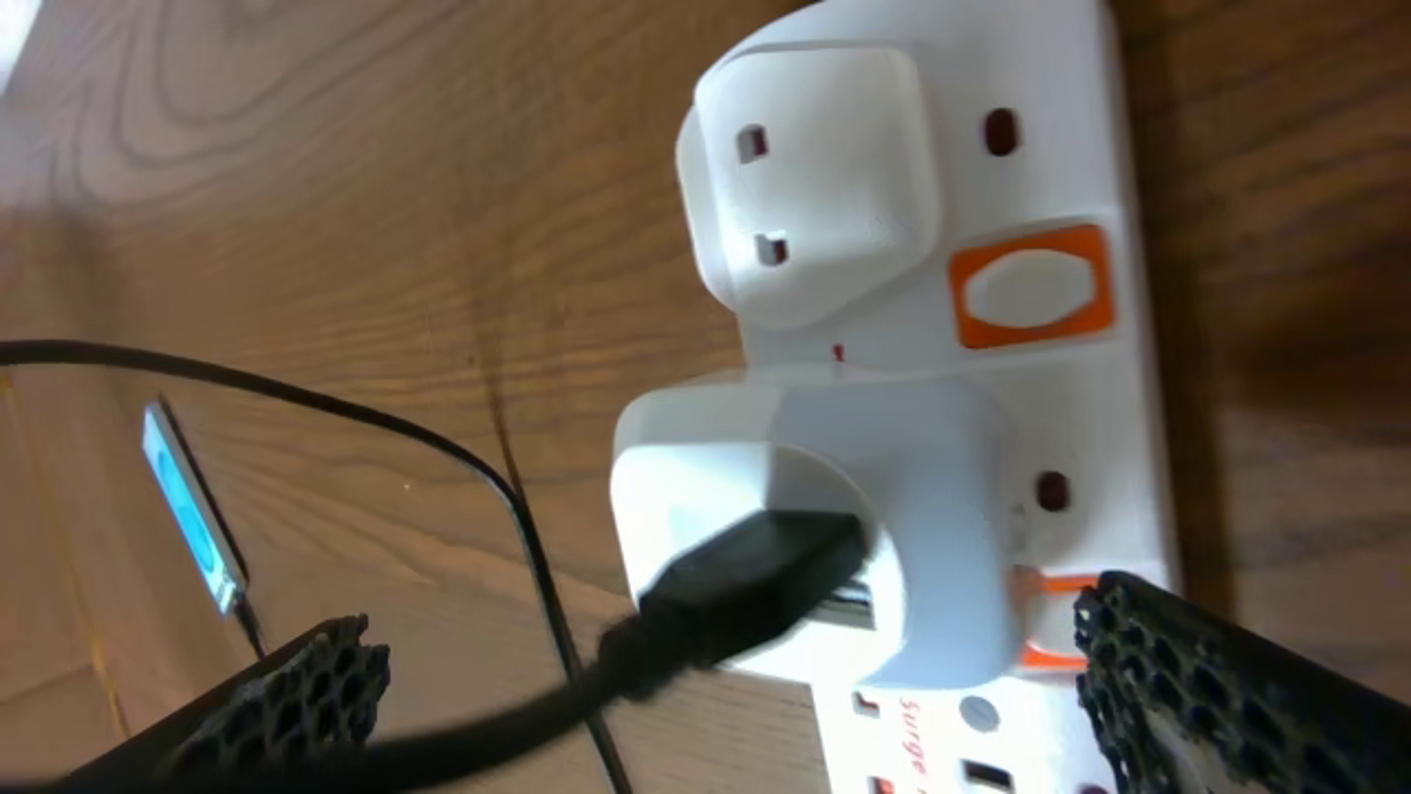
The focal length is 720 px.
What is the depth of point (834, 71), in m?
0.111
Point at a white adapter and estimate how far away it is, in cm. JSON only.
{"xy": [905, 166], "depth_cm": 10.8}
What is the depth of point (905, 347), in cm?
11.7
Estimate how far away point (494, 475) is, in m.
0.239
